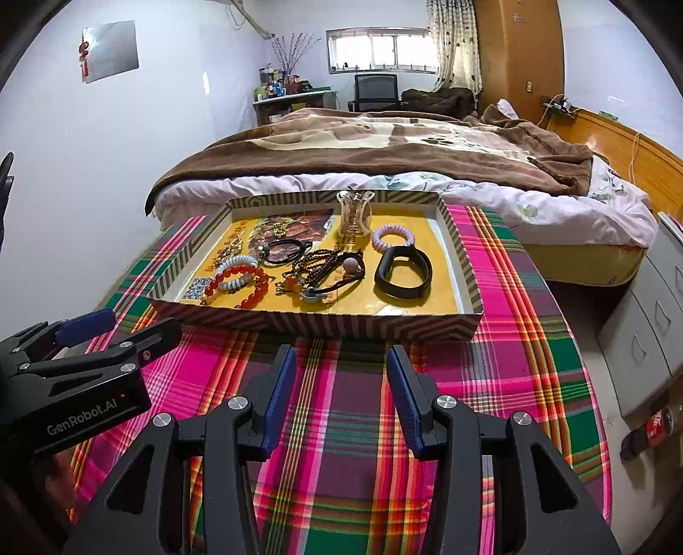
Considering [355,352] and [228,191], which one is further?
[228,191]

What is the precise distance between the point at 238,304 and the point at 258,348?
60mm

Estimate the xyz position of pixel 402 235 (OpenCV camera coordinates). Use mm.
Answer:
(78, -64, 313)

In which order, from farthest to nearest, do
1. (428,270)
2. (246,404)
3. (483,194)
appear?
1. (483,194)
2. (428,270)
3. (246,404)

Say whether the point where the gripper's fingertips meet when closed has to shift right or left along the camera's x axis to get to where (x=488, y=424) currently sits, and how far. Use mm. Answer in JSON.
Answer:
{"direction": "right", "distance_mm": 48}

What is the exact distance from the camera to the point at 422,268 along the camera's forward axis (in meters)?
0.260

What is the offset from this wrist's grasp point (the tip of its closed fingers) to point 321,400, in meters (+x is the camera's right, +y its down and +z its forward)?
(-0.014, 0.047, 0.050)

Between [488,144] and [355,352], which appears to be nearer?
[355,352]

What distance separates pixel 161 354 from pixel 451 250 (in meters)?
0.286

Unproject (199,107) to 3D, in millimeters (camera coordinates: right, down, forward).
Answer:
(-1026, -1312, 1383)

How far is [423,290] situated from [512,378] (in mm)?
114

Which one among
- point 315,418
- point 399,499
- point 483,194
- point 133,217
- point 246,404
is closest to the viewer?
point 246,404

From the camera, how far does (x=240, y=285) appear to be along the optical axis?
0.890 feet

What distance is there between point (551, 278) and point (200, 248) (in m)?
0.875

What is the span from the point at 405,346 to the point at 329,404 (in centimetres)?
7.8

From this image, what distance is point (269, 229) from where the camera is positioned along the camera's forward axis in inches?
14.09

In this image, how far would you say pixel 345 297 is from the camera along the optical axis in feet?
0.819

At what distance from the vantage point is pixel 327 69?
2035mm

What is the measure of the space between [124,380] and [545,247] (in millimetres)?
811

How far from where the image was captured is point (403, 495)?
0.123m

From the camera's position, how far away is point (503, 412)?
0.152 metres

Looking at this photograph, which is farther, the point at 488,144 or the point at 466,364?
the point at 488,144

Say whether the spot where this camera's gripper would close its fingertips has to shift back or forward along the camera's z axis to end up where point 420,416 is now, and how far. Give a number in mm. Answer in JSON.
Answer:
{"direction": "back", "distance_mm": 57}

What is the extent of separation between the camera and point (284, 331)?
8.82 inches

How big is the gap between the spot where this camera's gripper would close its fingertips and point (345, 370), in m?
0.073

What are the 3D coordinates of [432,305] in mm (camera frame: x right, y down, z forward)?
(87, 17, 235)

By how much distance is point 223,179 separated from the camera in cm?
68.3
